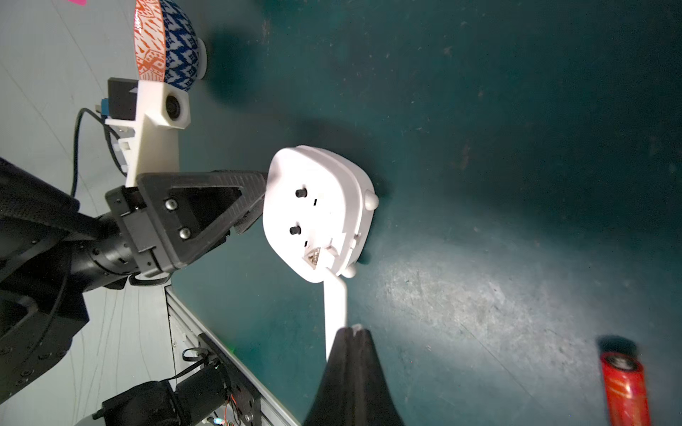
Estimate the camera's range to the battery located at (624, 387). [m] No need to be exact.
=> 0.11 m.
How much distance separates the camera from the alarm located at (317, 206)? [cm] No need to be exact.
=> 17 cm.
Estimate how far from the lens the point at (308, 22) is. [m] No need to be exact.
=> 0.21 m.
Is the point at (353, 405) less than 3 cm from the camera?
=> No.
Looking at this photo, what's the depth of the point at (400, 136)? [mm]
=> 173 mm.
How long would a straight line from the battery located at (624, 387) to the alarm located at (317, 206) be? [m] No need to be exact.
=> 0.18 m.
